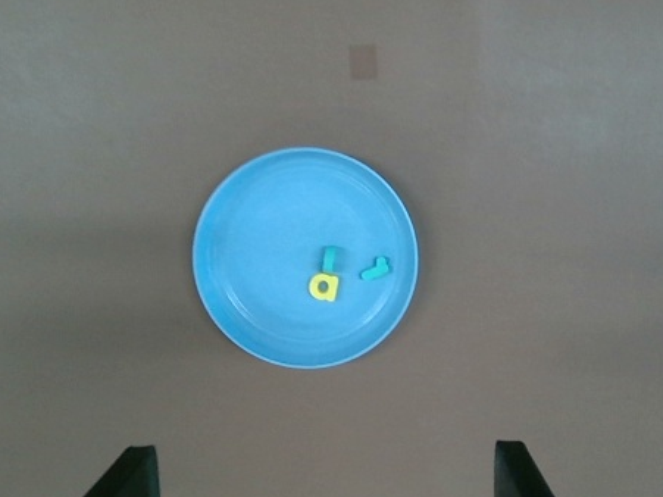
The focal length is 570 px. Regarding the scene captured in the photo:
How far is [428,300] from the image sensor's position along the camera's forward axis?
53.1 cm

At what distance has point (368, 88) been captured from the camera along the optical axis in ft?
1.638

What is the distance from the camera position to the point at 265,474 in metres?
0.568

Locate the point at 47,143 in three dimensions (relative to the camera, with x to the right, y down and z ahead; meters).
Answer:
(-0.251, -0.094, 0.518)

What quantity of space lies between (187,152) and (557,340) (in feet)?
1.268

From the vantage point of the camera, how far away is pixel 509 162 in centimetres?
50.6

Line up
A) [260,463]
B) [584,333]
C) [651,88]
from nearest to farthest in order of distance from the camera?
[651,88], [584,333], [260,463]

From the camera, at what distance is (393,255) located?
0.517 metres

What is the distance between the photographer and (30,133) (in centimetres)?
51.7

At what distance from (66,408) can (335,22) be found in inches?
17.30

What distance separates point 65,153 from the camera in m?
0.519

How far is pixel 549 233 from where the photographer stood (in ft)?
1.693

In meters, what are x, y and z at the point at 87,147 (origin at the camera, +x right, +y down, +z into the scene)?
(-0.216, -0.090, 0.517)

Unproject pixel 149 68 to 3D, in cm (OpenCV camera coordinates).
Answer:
(-15.8, -15.7, 50.3)

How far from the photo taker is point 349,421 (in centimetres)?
55.5

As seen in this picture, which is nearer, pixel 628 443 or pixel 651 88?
pixel 651 88

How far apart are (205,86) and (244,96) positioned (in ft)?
0.117

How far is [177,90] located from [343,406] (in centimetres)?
32.9

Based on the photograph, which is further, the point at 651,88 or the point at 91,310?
the point at 91,310

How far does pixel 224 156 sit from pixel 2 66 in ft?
0.673

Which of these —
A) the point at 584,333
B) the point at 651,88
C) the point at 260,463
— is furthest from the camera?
the point at 260,463

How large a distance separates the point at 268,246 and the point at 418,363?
0.181m
